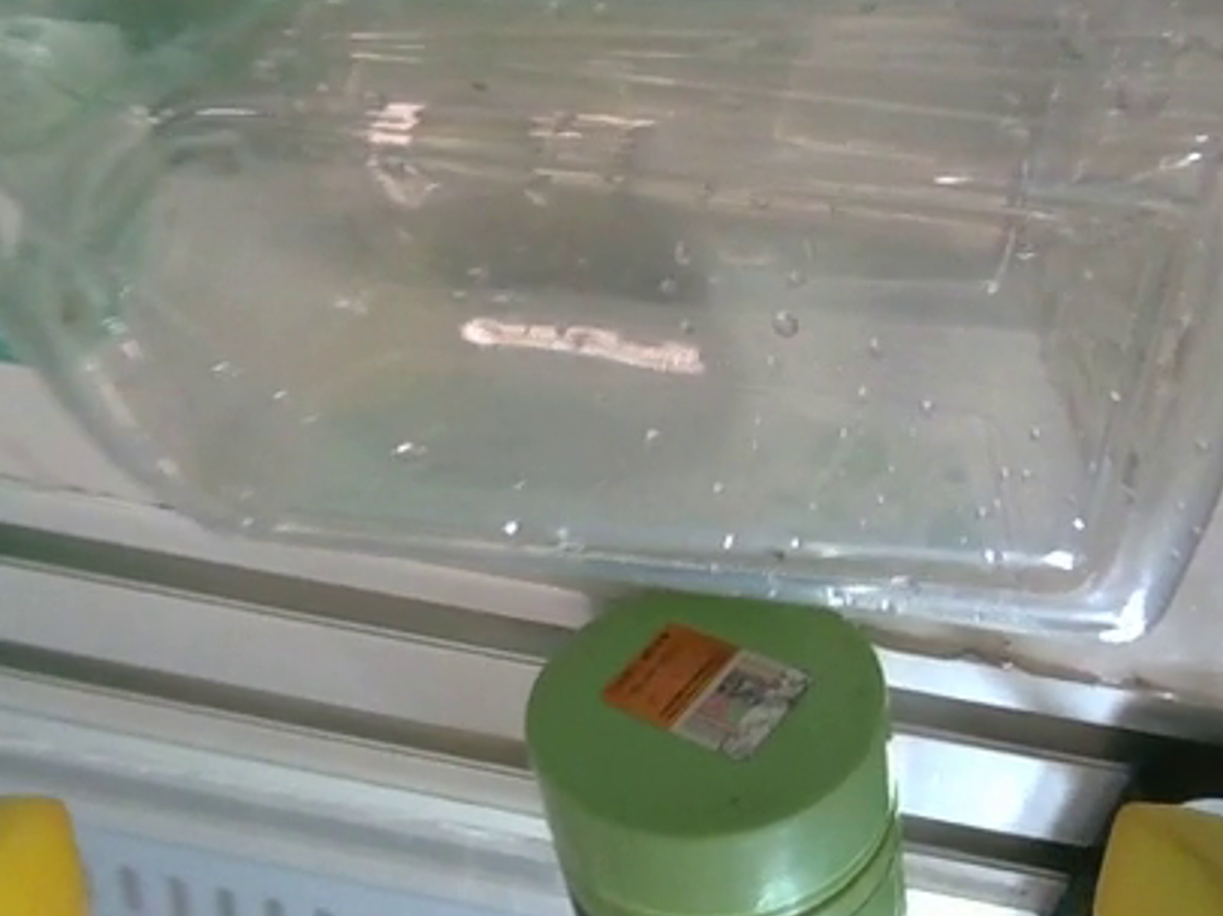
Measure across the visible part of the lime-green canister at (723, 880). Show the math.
Physical size: about 4.5 cm
Opposite edges: (569, 893), (902, 866)
Size in the image = sqrt((902 - 569)^2 + (893 - 866)^2) = 334 px
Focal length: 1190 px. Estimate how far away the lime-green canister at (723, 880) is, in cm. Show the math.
Depth = focal length * physical size / size in the image = 1190 * 4.5 / 334 = 16.0 cm
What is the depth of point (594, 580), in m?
0.184
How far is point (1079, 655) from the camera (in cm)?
17.7
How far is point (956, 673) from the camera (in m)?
0.183
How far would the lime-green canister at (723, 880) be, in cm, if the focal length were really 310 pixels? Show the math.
Depth = focal length * physical size / size in the image = 310 * 4.5 / 334 = 4.2 cm
